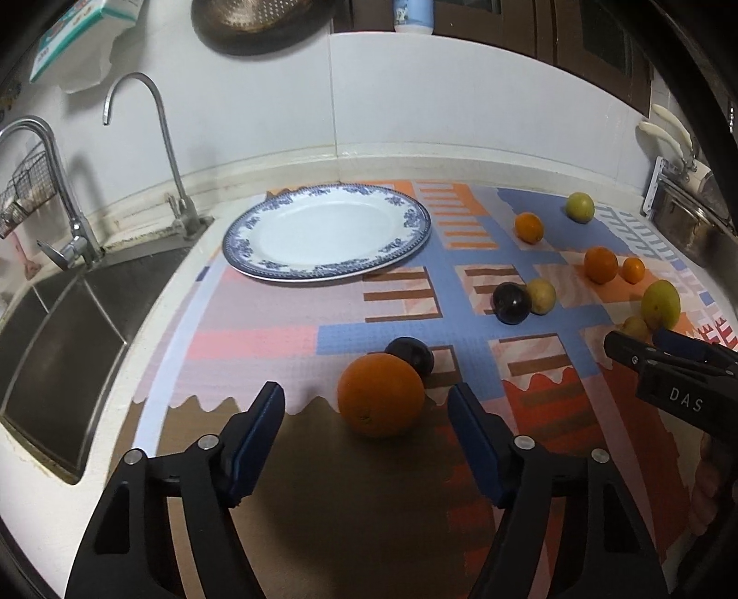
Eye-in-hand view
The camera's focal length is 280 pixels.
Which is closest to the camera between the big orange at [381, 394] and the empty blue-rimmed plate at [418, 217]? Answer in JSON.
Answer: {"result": "big orange"}
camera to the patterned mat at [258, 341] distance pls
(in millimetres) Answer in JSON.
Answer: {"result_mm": 182}
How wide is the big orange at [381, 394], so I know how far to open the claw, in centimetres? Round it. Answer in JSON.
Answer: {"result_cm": 4}
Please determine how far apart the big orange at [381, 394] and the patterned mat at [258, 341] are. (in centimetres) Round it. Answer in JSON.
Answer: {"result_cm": 11}
